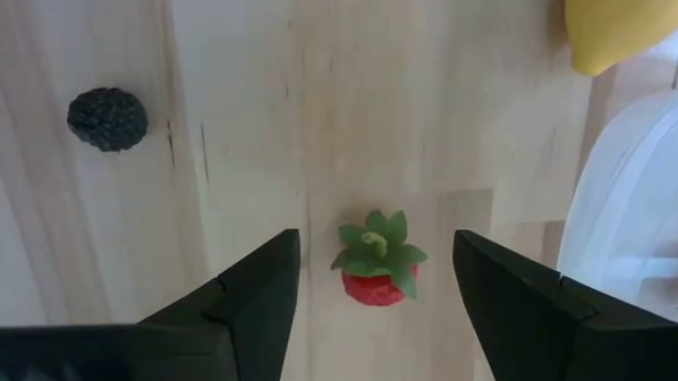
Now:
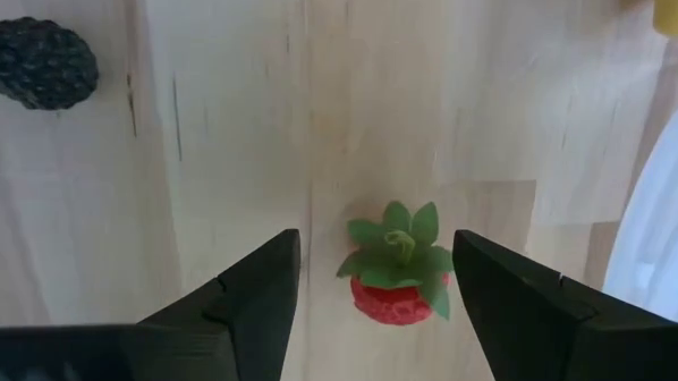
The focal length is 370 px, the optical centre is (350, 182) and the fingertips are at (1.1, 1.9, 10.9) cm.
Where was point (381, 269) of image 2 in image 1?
[363, 262]
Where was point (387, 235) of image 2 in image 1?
[363, 235]
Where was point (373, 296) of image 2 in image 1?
[358, 283]
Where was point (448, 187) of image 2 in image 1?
[420, 195]
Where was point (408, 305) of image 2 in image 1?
[384, 289]
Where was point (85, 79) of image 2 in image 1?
[139, 128]
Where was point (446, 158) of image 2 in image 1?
[416, 172]
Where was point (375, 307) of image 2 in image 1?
[360, 292]
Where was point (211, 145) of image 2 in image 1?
[230, 170]
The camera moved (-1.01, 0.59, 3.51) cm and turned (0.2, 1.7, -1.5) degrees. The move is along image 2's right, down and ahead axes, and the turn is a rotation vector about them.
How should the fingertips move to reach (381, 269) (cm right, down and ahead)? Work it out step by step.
Same point in image 1: (363, 262)
Lens distortion: small
With the camera's turn undone = (363, 262) rotated by (-0.2, -1.7, 1.5) degrees = (350, 263)
Shift in x = 350 - 381 = -31 px
Pixels from centre = 350 - 350 = 0 px
Depth = (focal length × move right - pixels from centre × move ahead) / shift = (370 × (-1.01) - 0 × 3.51) / (-31) = (-373.7 - 0) / (-31) = -373.7 / (-31) = 12.1 cm
Right of the camera = (x - centre x) × depth / focal length = (381 - 350) × 12.1 / 370 = 1.0 cm
Down from the camera = (y - centre y) × depth / focal length = (269 - 182) × 12.1 / 370 = 2.8 cm
Offset = (right, down, depth) - fingertips = (1.0, 2.8, 12.1) - (1.1, 1.9, 10.9) = (-0.1, 0.9, 1.2) cm
Between the fingers? maybe
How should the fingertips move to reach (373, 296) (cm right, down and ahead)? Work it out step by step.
Same point in image 1: (358, 283)
Lens distortion: small
With the camera's turn undone = (358, 283) rotated by (-0.2, -1.7, 1.5) degrees = (344, 284)
Shift in x = 344 - 373 = -29 px
Pixels from centre = 344 - 350 = -6 px
Depth = (focal length × move right - pixels from centre × move ahead) / shift = (370 × (-1.01) - (-6) × 3.51) / (-29) = (-373.7 - (-21.06)) / (-29) = -352.64 / (-29) = 12.2 cm
Right of the camera = (x - centre x) × depth / focal length = (373 - 350) × 12.2 / 370 = 0.8 cm
Down from the camera = (y - centre y) × depth / focal length = (296 - 182) × 12.2 / 370 = 3.8 cm
Offset = (right, down, depth) - fingertips = (0.8, 3.8, 12.2) - (1.1, 1.9, 10.9) = (-0.3, 1.9, 1.3) cm
Between the fingers? no
